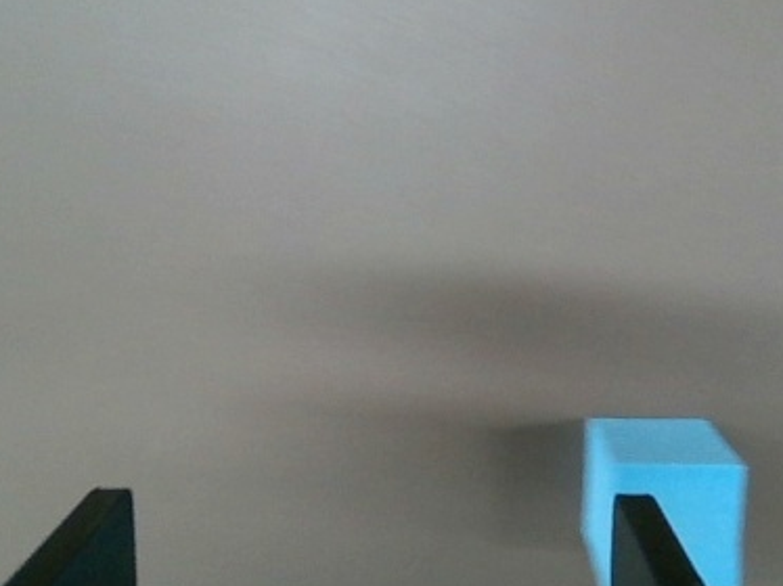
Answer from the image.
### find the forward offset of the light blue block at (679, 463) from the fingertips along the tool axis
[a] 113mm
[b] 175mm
[b]

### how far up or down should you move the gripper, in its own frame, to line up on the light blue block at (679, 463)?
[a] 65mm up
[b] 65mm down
[b]

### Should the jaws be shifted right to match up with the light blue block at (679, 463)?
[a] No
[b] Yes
[b]

